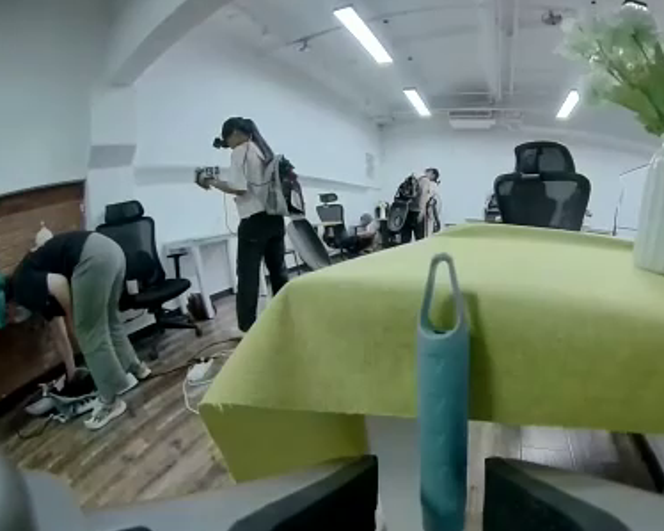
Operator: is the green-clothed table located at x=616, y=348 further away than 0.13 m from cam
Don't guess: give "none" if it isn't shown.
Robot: no
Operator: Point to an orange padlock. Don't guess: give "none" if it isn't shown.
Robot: none
